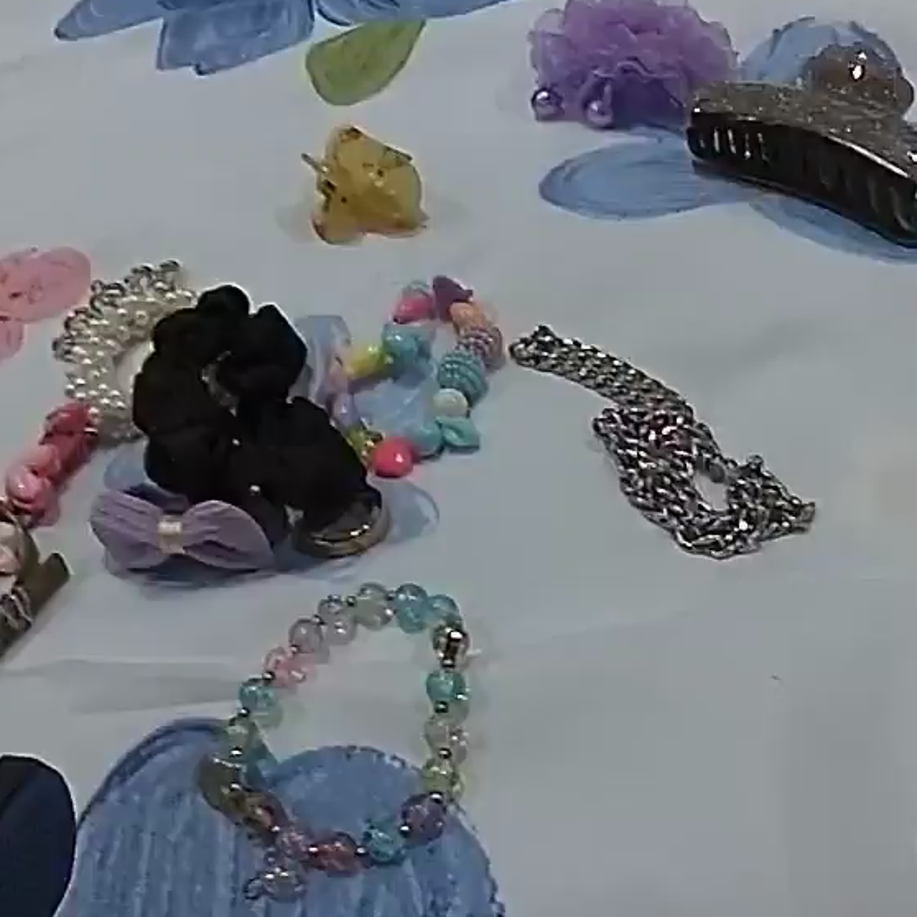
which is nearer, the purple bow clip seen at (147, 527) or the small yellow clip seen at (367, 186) the purple bow clip
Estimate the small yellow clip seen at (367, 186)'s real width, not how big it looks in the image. 3.4cm
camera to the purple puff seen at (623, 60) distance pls 35.2cm
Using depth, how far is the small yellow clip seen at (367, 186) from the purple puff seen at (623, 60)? 10.9cm
